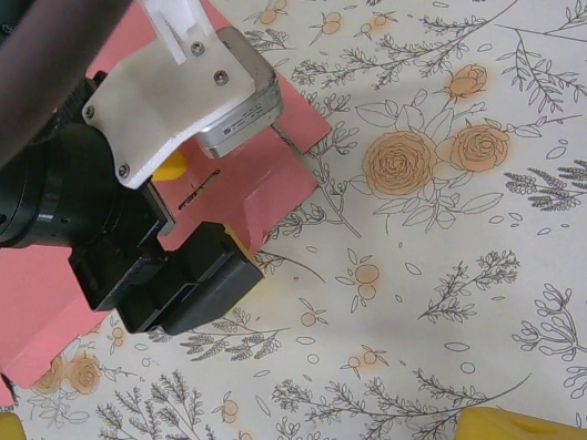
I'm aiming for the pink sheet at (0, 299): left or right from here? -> Left
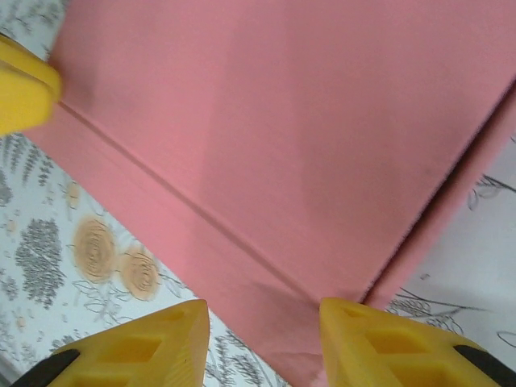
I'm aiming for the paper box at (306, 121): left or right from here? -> Right
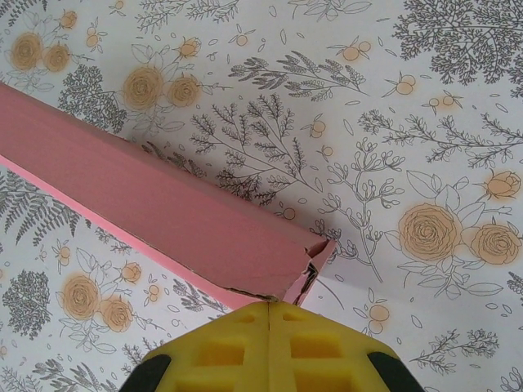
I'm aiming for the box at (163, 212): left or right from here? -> Left
